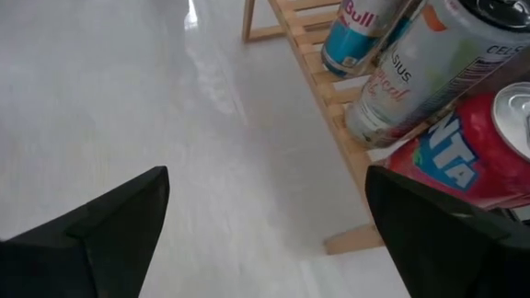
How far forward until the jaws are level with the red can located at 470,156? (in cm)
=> 6.3 cm in the pointing direction.
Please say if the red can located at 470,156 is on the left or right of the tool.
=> It's right for the red can located at 470,156.
